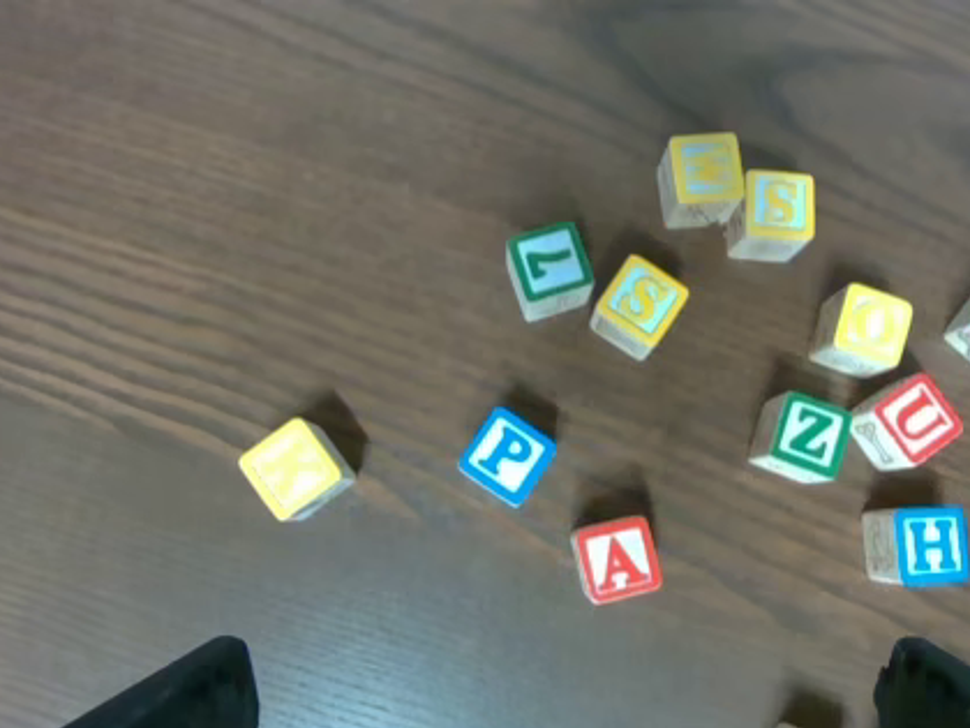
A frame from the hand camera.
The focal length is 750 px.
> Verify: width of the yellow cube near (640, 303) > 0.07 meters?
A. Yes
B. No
B
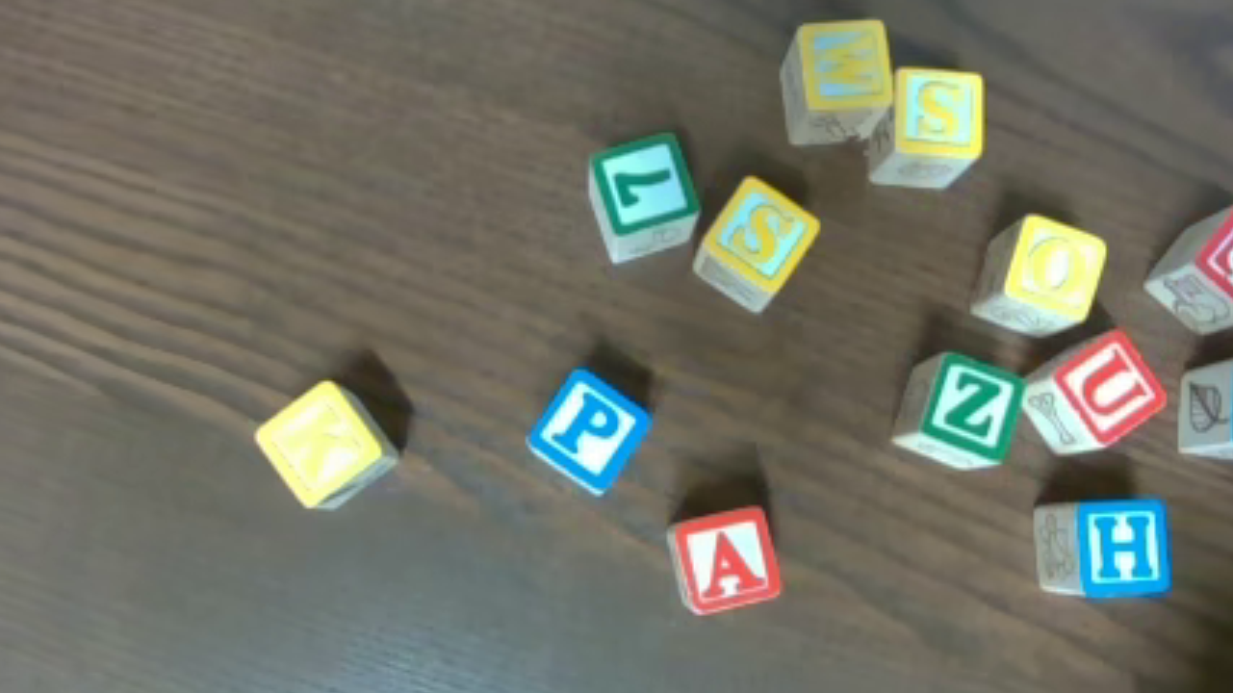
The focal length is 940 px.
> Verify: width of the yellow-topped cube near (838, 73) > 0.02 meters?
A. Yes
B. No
A
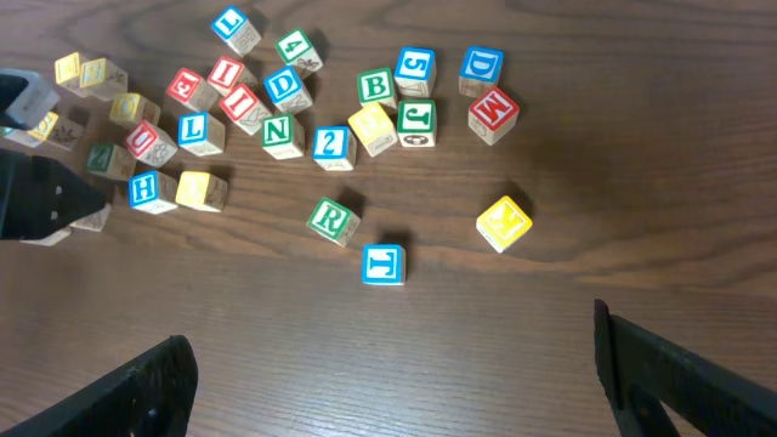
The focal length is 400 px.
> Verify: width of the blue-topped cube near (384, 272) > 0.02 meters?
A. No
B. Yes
B
